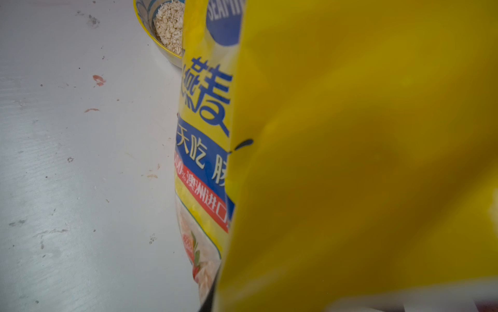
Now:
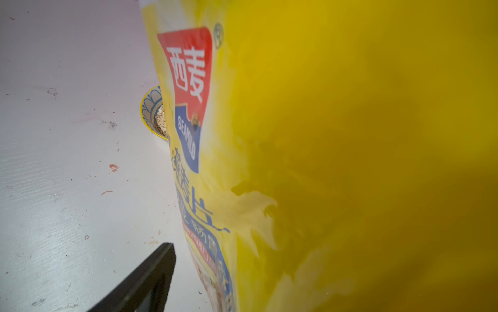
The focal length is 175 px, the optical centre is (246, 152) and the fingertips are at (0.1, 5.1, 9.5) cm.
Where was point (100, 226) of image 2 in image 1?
[86, 149]
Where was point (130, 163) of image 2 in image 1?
[121, 78]
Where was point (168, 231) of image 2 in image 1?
[169, 167]
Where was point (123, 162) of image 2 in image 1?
[111, 75]
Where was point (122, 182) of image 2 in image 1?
[111, 101]
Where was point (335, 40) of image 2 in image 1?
out of view
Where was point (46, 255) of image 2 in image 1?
[19, 173]
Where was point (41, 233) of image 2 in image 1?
[9, 147]
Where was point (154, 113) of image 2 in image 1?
[152, 14]
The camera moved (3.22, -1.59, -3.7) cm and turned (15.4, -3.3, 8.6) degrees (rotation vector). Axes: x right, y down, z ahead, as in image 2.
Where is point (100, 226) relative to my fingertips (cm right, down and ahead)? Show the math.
In image 1: (86, 149)
Lens distortion: small
Corrected for the turn = (86, 149) rotated by (-15.4, 3.3, -8.6) degrees = (101, 219)
Parallax in y = 219 - 226 = -7 px, too small to triangulate
Depth ≈ 21.2 cm
Right of the camera ≈ -17.7 cm
Down from the camera ≈ 8.3 cm
From the fingertips = (right, down, depth) - fingertips = (-17.7, 8.3, 21.2) - (0.1, 5.1, 9.5) = (-17.8, 3.2, 11.7) cm
Between the fingers? no
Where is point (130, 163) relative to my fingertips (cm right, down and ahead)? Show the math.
In image 1: (121, 78)
Lens distortion: small, but non-square pixels can throw off triangulation
Depth ≈ 25.9 cm
Right of the camera = (x - centre x) · depth / focal length = (130 - 246) · 25.9 / 175 = -17.2 cm
Down from the camera = (y - centre y) · depth / focal length = (163 - 152) · 25.9 / 175 = 1.6 cm
From the fingertips = (right, down, depth) - fingertips = (-17.2, 1.6, 25.9) - (0.1, 5.1, 9.5) = (-17.3, -3.5, 16.4) cm
Between the fingers? no
